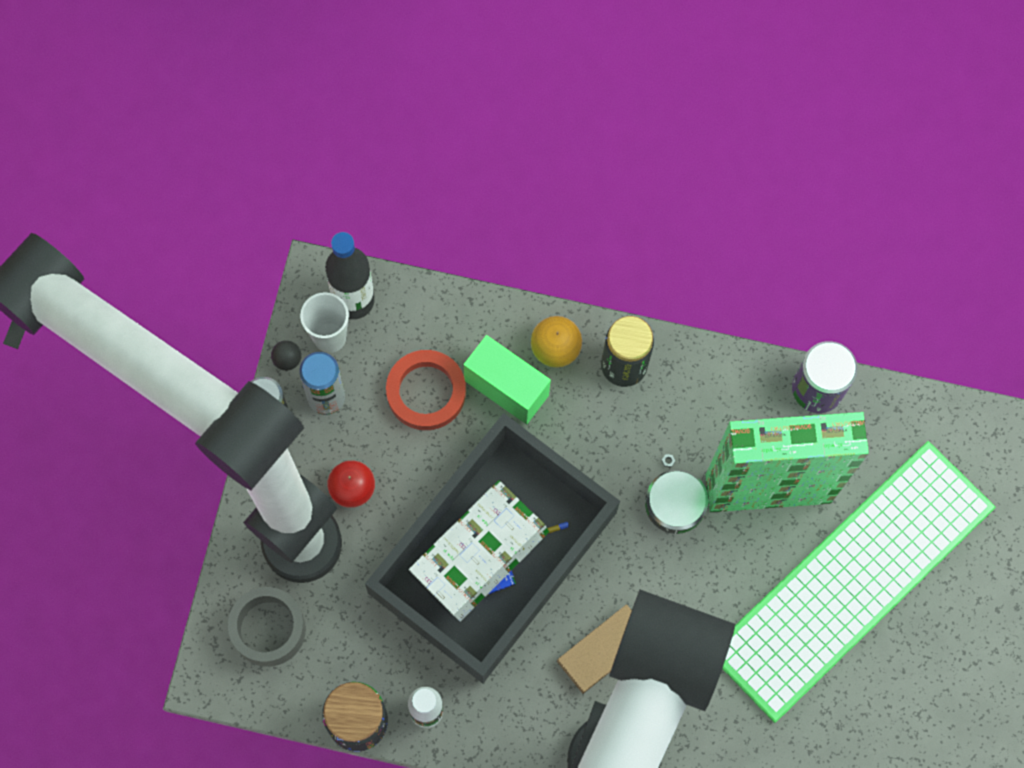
What distance separates the jar located at (355, 716) from the camera in feet? No need to be exact. 8
Give me the range from the camera to the block located at (506, 379). Give it in feet. No need to be exact. 9
Which is nearest the camera out of pixel (219, 465) and the keyboard located at (852, 580)? pixel (219, 465)
What's the z-distance of pixel (458, 582) from the camera in feet? No need to be exact. 9
Depth estimate for pixel (365, 701), please. Give it in feet. No need to be exact. 8
which one is more distant pixel (328, 232) or pixel (1019, 713) pixel (328, 232)
What depth would a depth sensor at the camera report for pixel (434, 521) in feet? No need to be exact. 9
Range to pixel (805, 492) in feet? No need to be exact. 9
